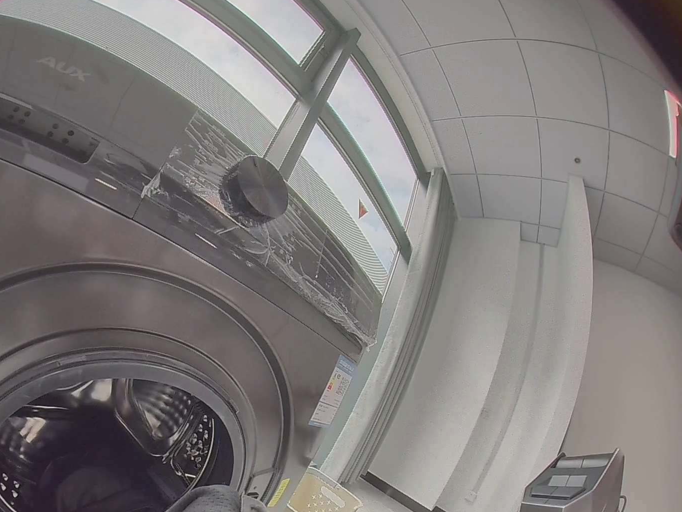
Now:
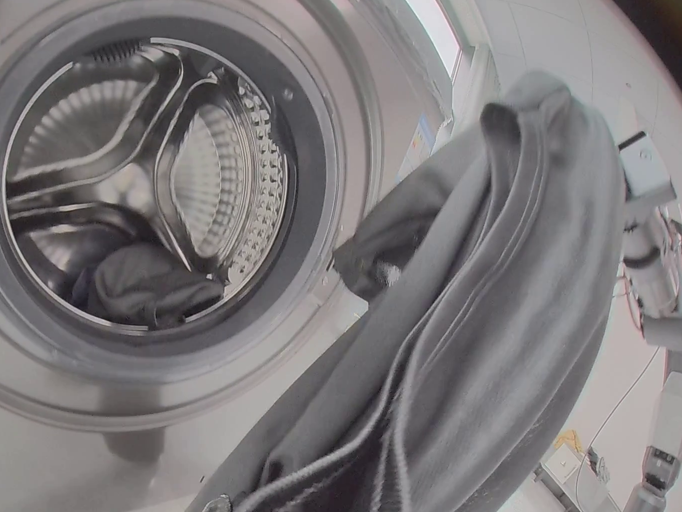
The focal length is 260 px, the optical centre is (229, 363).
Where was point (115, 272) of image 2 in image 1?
[73, 492]
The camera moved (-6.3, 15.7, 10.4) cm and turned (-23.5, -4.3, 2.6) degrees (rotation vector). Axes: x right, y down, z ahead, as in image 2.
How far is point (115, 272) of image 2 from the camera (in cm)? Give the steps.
Match in image 1: (73, 492)
Lens distortion: too large to triangulate
Estimated depth ≈ 27.9 cm
